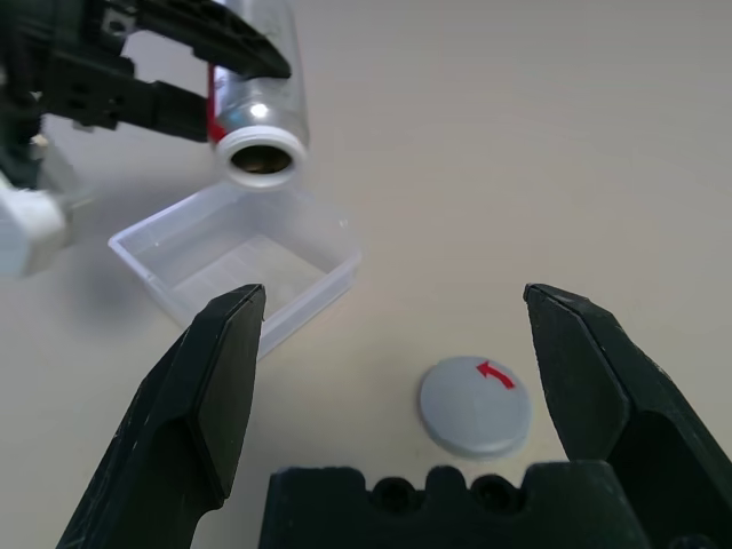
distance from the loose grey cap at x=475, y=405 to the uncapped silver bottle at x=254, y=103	17.7 centimetres.
